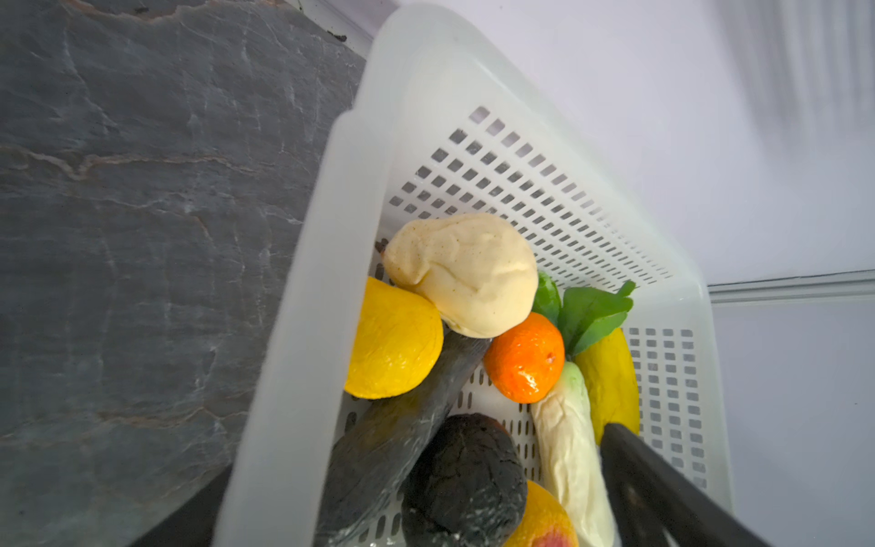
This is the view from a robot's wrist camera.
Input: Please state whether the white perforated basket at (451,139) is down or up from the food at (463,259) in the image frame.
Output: up
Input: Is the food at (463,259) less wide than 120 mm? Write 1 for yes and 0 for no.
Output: 1
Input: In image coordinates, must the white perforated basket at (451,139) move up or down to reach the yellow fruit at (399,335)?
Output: down
